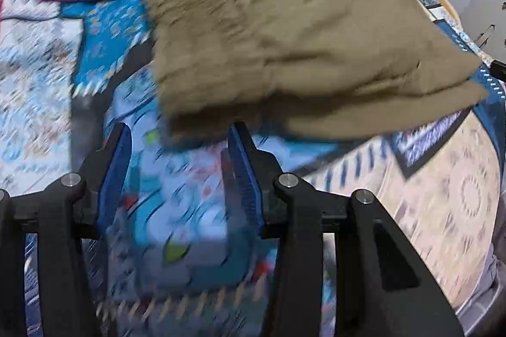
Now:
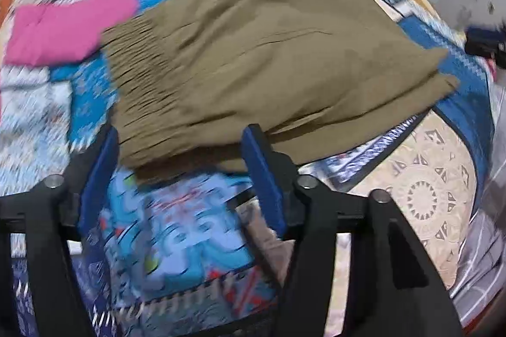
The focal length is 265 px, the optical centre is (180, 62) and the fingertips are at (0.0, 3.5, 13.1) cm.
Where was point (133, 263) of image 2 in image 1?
[147, 246]
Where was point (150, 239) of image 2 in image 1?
[177, 216]
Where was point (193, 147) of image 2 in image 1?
[270, 92]
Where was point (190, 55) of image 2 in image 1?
out of view
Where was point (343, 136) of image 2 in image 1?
[407, 113]
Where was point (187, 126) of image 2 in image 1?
[264, 62]
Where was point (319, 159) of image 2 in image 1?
[388, 134]
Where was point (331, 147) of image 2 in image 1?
[401, 122]
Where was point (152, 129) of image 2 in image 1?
[213, 63]
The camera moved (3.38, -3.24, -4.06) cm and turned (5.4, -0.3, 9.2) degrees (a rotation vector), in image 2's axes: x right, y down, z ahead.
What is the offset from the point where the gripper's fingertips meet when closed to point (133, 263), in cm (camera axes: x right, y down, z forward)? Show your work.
Match in image 1: (147, 246)
Lens distortion: too large to triangulate
Depth ≈ 14.9 cm
Right of the camera ≈ -3.4 cm
Down from the camera ≈ 14.5 cm
From the fingertips = (right, down, depth) - fingertips = (-3.4, 14.5, 14.9) - (0.0, 3.5, 13.1) = (-3.4, 11.0, 1.8) cm
If I closed now, would that point be between the fingertips? no
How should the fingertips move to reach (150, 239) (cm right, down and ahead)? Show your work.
Match in image 1: (177, 216)
Lens distortion: too large to triangulate
Depth ≈ 15.6 cm
Right of the camera ≈ -2.1 cm
Down from the camera ≈ 12.5 cm
From the fingertips = (right, down, depth) - fingertips = (-2.1, 12.5, 15.6) - (0.0, 3.5, 13.1) = (-2.1, 9.0, 2.5) cm
If I closed now, would that point be between the fingertips? no
